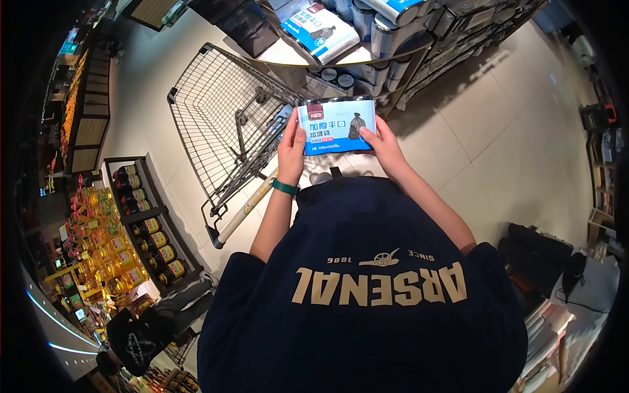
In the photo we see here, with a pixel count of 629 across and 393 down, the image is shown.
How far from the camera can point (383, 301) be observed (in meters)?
0.193

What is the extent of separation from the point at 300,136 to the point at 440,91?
1.270 m

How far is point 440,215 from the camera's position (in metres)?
0.329

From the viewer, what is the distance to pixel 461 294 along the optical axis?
0.174 m

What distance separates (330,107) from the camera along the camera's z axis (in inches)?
14.27

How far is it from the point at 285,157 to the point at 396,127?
107.9 cm

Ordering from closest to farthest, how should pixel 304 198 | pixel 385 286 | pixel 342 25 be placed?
1. pixel 385 286
2. pixel 342 25
3. pixel 304 198

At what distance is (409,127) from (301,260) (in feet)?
4.130

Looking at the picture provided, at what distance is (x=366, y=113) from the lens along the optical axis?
377 millimetres

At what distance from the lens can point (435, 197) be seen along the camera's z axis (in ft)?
1.145

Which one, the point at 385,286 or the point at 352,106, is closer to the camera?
the point at 385,286

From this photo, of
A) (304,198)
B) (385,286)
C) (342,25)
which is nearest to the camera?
(385,286)

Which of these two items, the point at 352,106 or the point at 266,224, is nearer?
the point at 352,106

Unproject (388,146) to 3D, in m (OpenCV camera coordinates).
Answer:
(0.130, -0.101, 0.376)

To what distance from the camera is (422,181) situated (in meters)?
0.363

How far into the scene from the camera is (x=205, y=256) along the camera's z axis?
1614mm

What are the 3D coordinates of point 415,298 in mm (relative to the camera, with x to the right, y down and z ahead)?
(104, 113, 188)

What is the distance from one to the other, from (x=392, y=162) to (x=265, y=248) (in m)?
0.307

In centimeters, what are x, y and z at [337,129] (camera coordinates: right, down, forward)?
(3.0, -13.5, 38.5)

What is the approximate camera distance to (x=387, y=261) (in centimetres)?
24.8

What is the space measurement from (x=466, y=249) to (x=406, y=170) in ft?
0.679

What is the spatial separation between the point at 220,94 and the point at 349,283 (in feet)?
3.786
